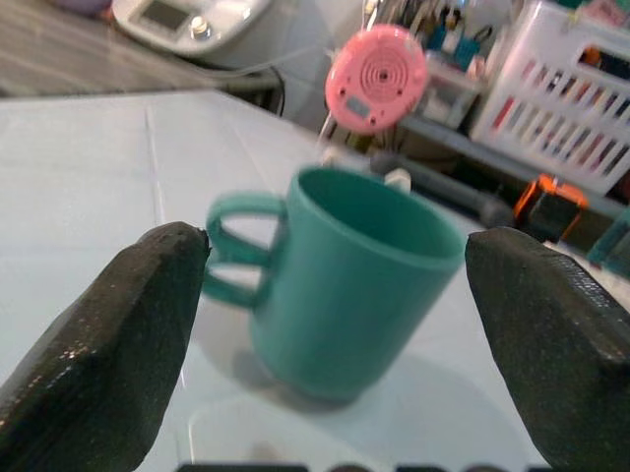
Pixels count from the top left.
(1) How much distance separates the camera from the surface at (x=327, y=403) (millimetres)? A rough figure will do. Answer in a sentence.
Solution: It's about 191 mm away.
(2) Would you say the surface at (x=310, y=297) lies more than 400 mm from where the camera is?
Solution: No.
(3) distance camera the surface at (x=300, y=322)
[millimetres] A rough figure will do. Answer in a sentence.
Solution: The surface at (x=300, y=322) sits about 162 mm away.
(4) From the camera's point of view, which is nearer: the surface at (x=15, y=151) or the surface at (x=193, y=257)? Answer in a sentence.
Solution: The surface at (x=193, y=257) is in front.
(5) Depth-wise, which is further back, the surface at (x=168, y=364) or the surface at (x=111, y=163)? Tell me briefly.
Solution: the surface at (x=111, y=163)
